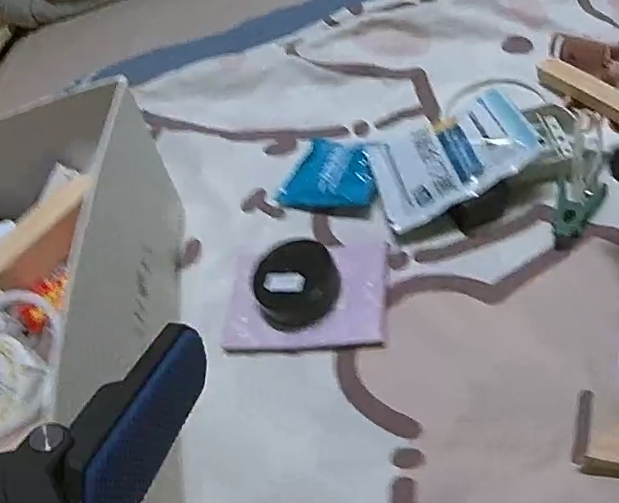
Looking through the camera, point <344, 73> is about 39.0 centimeters away.
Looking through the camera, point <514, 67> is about 34.5 centimeters away.
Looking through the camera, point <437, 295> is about 26.3 centimeters away.
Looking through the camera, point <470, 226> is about 27.8 centimeters away.
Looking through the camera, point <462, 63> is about 36.4 centimeters away.
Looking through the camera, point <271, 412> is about 25.6 centimeters away.
